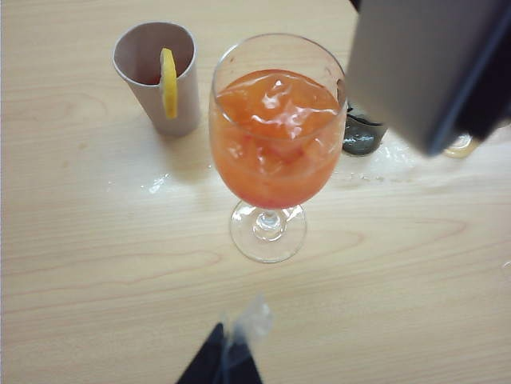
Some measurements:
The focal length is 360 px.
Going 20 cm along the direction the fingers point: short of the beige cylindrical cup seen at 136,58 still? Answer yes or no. Yes.
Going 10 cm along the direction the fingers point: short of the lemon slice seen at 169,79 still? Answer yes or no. Yes.
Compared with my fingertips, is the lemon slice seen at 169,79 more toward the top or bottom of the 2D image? Top.
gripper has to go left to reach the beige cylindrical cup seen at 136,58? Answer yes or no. Yes.
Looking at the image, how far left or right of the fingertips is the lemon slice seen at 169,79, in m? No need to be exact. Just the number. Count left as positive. 0.06
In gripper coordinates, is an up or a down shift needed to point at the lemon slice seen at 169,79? up
